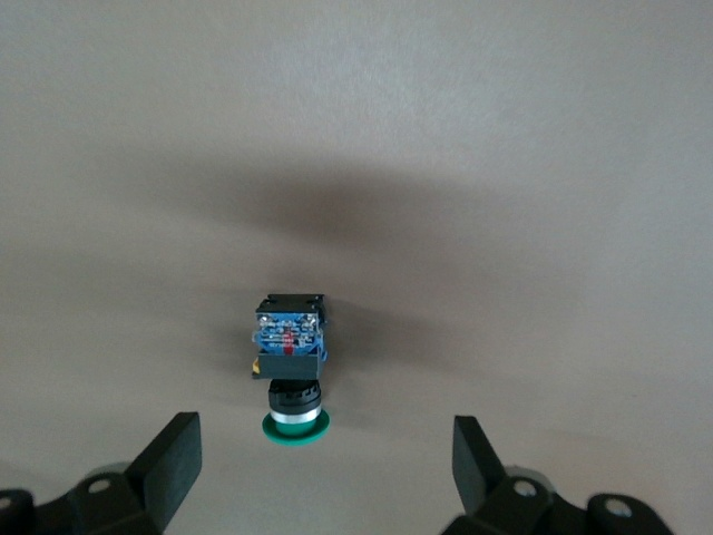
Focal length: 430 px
how far is the button at (293,368) away from the gripper tips
Answer in a sentence. Answer: The button at (293,368) is 6.7 cm away.
